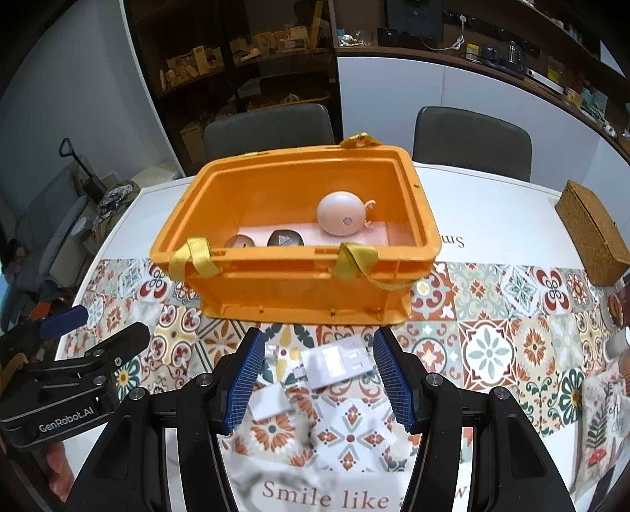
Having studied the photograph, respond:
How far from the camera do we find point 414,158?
1.673 feet

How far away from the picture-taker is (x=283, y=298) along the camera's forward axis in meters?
0.284

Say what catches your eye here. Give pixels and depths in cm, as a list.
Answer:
- table [492,205]: 40.9 cm
- orange plastic crate [299,288]: 25.2 cm
- flat white rectangular charger block [335,364]: 26.5 cm

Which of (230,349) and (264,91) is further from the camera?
(264,91)

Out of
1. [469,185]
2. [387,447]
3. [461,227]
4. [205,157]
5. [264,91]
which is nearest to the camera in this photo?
[387,447]

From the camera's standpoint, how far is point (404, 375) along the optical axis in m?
0.082

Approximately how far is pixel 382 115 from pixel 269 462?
3.338 ft

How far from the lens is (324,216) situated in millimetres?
343

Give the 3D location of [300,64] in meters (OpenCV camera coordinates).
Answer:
(-0.101, -1.161, 0.988)

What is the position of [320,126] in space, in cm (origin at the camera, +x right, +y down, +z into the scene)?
(0.4, -37.5, 54.9)

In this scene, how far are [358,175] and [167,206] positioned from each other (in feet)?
1.635

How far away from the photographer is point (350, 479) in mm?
196

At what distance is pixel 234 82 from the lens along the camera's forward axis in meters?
1.246

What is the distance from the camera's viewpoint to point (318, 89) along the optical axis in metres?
0.930

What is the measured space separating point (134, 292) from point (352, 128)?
0.884 m

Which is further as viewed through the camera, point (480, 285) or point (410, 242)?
point (480, 285)

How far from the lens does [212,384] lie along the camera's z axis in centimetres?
7.6

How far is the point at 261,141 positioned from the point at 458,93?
0.759m
